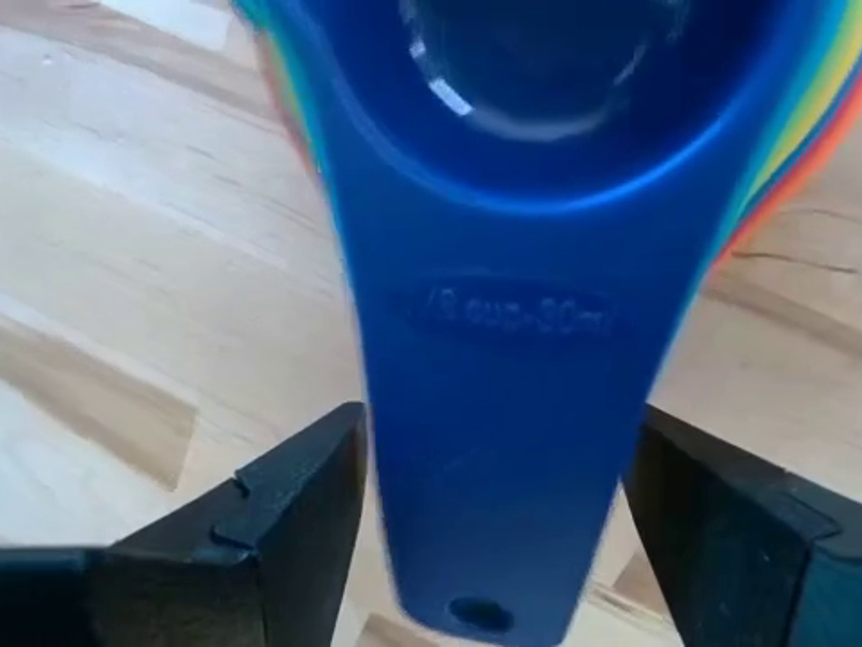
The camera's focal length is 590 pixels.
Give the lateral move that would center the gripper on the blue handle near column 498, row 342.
left: 0.4 centimetres
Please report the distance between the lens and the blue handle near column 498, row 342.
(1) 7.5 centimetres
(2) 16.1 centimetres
(1)
